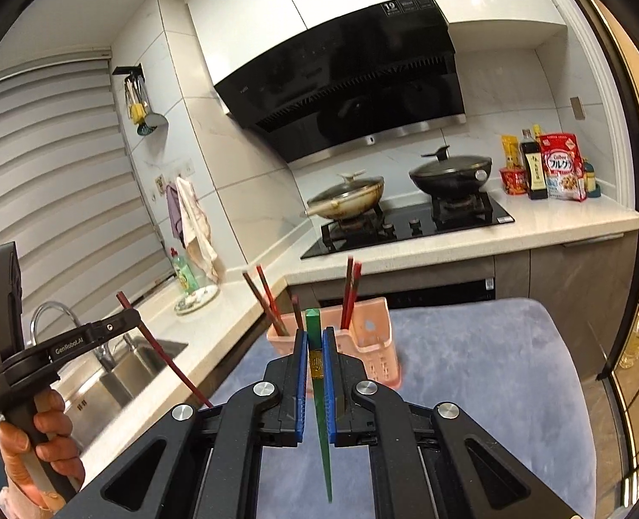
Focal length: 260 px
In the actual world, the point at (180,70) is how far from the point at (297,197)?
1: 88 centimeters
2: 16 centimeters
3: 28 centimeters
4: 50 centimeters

1

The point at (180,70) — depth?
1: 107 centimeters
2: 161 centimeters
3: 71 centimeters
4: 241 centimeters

3

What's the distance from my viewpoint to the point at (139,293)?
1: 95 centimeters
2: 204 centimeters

1

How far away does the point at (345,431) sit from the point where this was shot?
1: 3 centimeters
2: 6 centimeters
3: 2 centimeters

2

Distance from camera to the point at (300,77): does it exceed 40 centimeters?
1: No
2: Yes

2

